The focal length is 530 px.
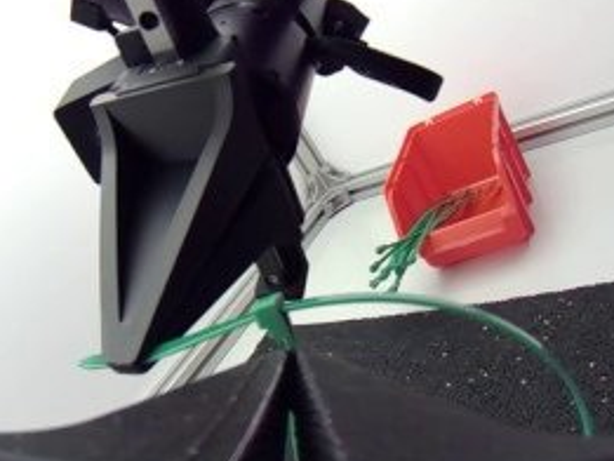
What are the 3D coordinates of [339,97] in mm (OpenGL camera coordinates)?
(59, 235, -924)

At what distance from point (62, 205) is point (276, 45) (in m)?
0.60

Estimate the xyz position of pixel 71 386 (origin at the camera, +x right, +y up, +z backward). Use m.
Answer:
(-0.310, -0.209, -0.637)

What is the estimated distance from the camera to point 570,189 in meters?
0.62

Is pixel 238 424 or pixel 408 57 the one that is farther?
pixel 408 57

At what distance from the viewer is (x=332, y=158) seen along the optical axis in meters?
1.02

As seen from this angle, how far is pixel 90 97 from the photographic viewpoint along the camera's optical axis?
0.625 feet

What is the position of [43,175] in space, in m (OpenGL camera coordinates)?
(-0.361, 0.075, -0.667)

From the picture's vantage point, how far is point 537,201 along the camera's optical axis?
0.65 metres

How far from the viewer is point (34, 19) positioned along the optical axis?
2.246 ft

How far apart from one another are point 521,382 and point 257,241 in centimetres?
33.4

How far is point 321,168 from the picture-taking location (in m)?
1.02

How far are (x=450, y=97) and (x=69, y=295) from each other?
65.1 cm

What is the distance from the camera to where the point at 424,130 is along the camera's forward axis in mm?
741

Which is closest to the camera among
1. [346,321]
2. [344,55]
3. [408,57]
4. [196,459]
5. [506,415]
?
[196,459]

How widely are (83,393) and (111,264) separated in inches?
24.19

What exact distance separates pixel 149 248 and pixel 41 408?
1.964ft

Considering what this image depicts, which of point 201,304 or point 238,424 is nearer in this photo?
point 238,424

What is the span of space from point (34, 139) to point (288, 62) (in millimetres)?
612

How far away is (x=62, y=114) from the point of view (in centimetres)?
19.5

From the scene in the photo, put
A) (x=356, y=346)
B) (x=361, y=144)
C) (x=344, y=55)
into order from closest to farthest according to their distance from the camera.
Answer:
1. (x=344, y=55)
2. (x=356, y=346)
3. (x=361, y=144)

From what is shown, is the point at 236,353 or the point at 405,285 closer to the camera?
the point at 405,285

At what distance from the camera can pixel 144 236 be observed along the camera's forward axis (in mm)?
134
